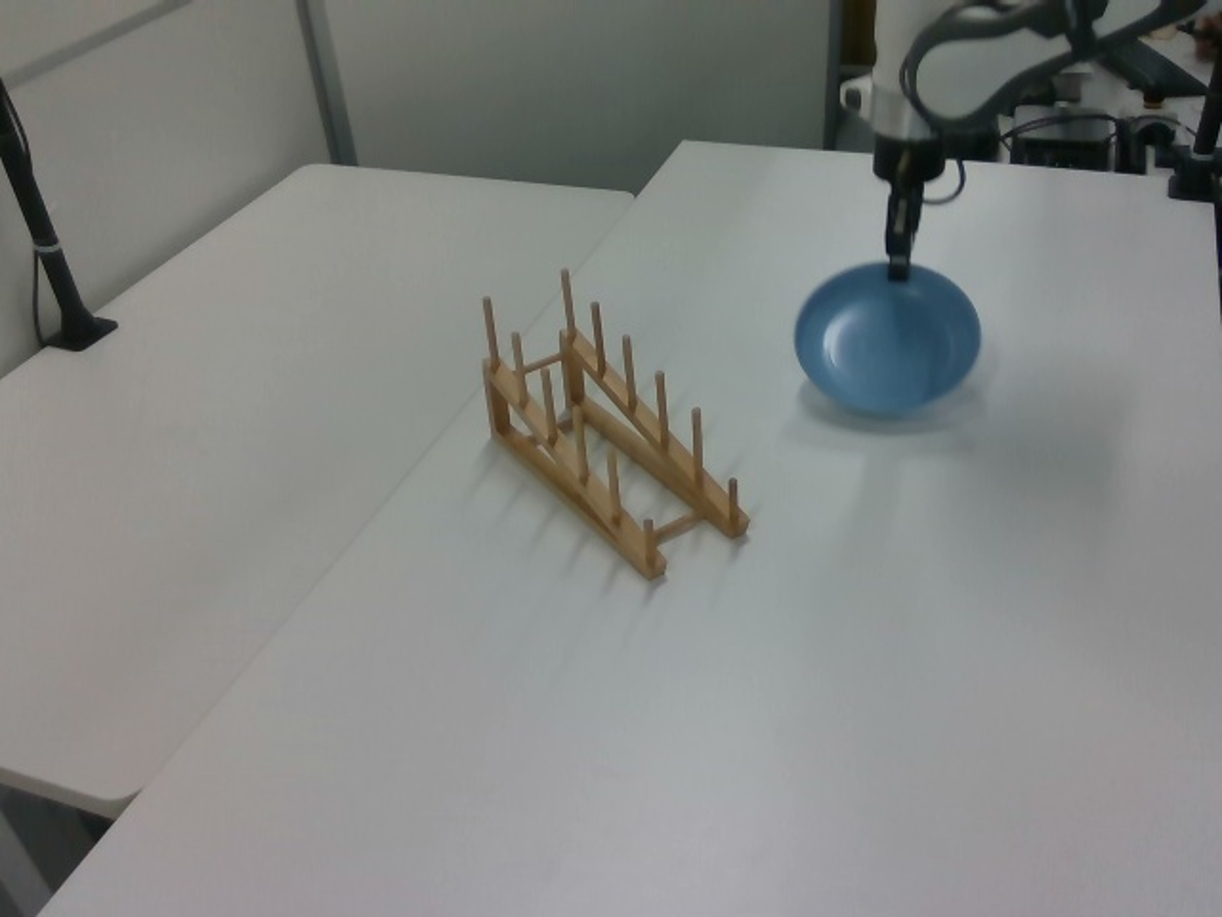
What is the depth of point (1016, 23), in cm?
97.7
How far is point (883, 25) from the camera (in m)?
1.125
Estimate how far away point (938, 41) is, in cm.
101.9
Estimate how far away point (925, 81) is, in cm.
103.5
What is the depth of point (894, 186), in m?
1.219
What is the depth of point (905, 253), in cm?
126.7
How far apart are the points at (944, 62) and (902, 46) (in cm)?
11.6
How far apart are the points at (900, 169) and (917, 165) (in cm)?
1.8
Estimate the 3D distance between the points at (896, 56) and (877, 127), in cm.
7.9
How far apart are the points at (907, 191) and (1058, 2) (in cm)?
28.7
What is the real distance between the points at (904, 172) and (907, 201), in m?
0.034
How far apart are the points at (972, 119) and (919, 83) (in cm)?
5.8
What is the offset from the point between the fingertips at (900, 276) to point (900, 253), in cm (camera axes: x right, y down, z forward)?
-1.4, -1.6, -5.6
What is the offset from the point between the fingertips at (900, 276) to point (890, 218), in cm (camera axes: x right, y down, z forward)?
-2.6, -5.2, -6.2
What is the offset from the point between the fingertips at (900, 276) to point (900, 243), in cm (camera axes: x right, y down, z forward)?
-2.0, -2.2, -8.1
